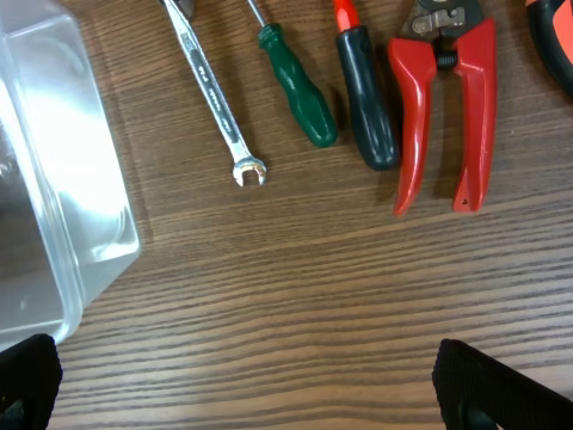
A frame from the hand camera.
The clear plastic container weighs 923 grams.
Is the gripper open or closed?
The gripper is open, with its two dark fingers wide apart.
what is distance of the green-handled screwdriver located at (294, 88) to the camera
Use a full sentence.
The camera is separated from the green-handled screwdriver located at (294, 88) by 213 mm.
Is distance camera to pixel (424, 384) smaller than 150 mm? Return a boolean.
false
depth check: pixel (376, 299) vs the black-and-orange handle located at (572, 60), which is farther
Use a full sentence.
Out of pixel (376, 299) and the black-and-orange handle located at (572, 60), the one further from the camera is pixel (376, 299).
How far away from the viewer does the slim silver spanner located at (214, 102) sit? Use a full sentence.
The distance between the lens and the slim silver spanner located at (214, 102) is 218 mm.
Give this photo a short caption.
Hand tools on a wooden table
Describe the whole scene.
Several hand tools lie along the top of a wood-grain surface, including a silver spanner, a green-handled screwdriver and a red-handled cutting tool. A clear plastic container sits on the left. Two dark gripper fingers show at the bottom corners.
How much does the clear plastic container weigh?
923 grams
